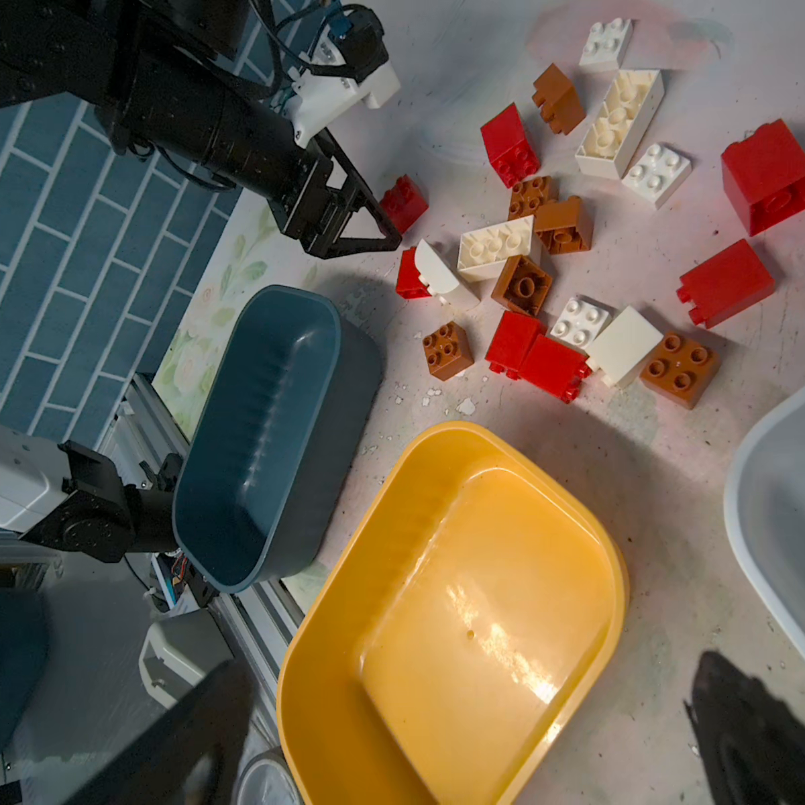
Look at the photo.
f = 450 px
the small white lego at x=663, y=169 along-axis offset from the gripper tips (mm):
282
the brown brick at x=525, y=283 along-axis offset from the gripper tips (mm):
280
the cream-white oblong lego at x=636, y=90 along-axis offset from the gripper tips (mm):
317
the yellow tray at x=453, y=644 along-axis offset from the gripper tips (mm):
157
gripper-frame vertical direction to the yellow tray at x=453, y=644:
down
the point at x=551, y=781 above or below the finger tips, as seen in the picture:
below
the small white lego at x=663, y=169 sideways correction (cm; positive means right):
14
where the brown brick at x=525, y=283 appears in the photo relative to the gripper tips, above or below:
above
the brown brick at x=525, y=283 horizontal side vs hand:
right
